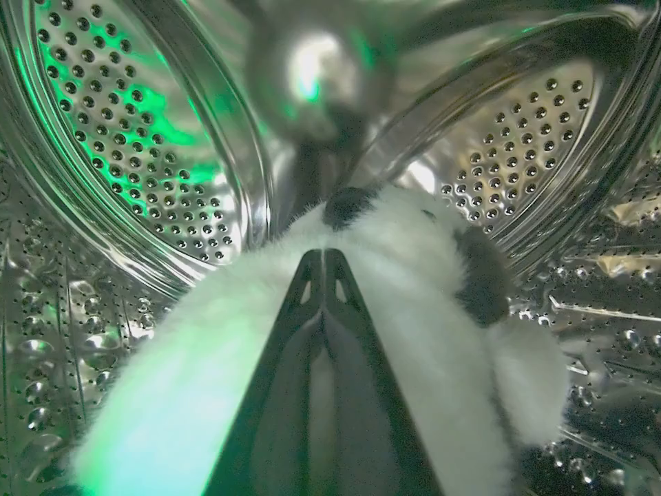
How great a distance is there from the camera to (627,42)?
241 millimetres

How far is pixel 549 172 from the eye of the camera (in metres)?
0.299

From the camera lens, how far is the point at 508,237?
32.8cm

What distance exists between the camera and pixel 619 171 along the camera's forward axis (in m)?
0.267

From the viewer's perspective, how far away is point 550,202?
306 millimetres

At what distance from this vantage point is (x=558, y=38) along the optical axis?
252 mm

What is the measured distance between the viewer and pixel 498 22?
0.782ft

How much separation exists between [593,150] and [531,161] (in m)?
0.048

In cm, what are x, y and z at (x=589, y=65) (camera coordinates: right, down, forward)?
(20.8, -14.6, 26.0)

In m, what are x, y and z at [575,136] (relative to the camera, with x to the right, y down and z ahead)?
(0.210, -0.096, 0.283)

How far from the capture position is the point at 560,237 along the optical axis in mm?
303

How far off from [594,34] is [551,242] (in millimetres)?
171

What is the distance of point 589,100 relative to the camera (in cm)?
26.9

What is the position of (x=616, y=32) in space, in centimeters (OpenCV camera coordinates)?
(21.7, -16.3, 24.1)
